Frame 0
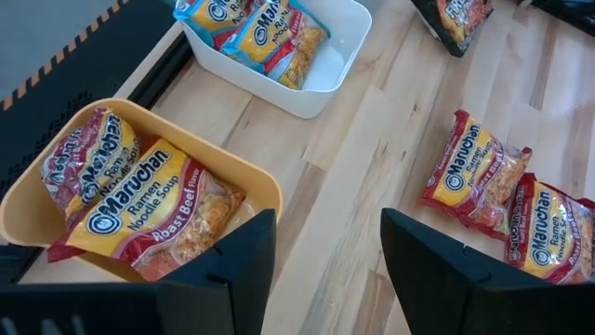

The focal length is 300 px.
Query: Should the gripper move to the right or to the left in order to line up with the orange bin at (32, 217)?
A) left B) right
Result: A) left
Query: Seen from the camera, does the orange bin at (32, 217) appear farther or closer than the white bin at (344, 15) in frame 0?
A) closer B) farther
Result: A) closer
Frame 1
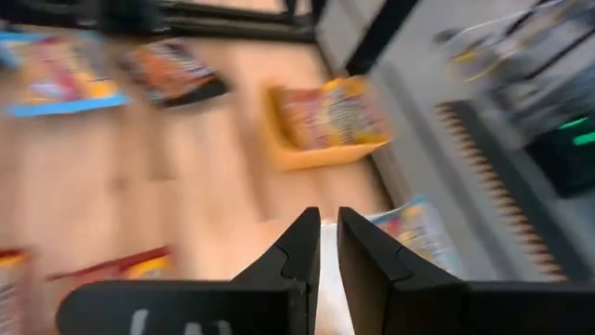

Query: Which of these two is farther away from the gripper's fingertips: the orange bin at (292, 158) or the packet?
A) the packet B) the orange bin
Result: A) the packet
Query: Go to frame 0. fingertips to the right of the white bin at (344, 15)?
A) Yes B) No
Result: B) No
